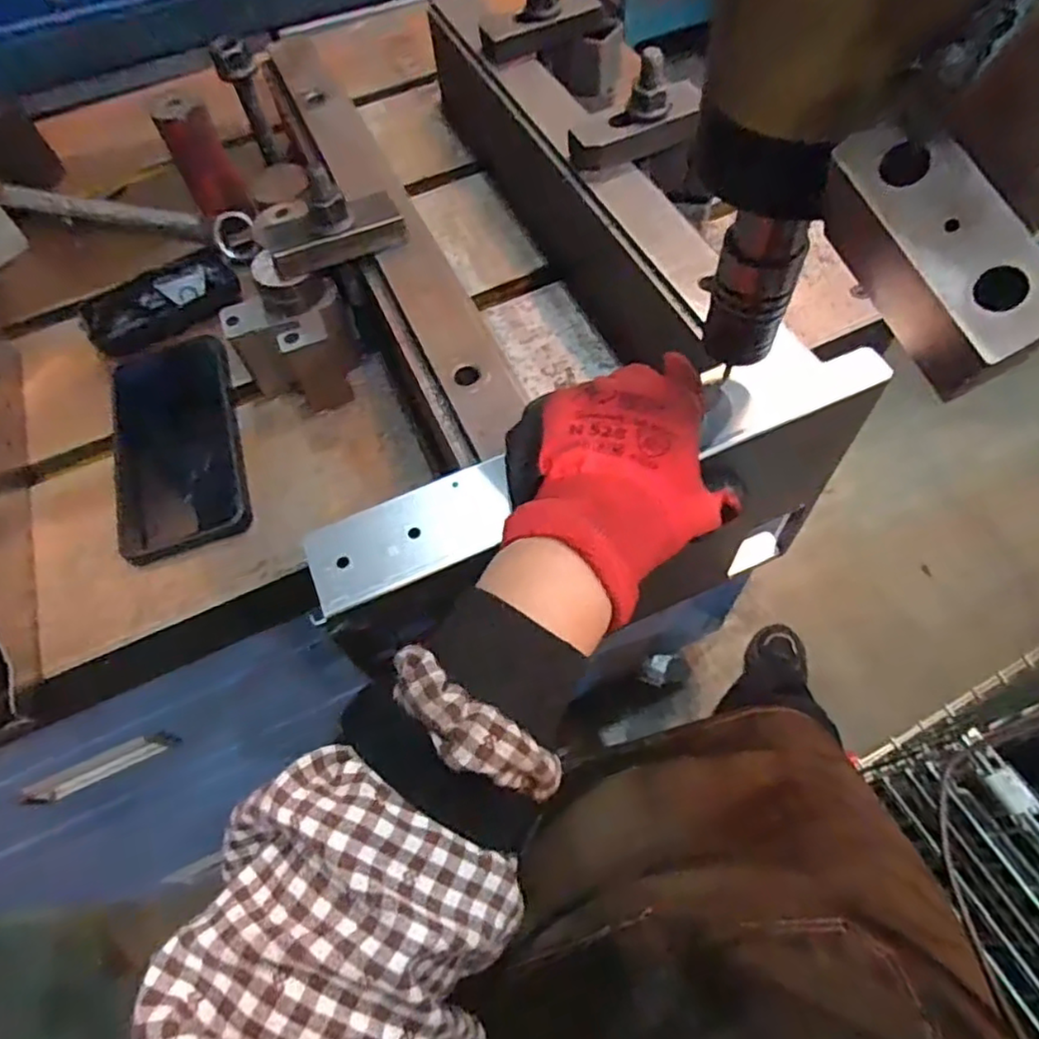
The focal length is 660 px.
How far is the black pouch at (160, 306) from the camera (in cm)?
49.6
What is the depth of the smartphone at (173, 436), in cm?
44.3
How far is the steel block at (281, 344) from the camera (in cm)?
43.7
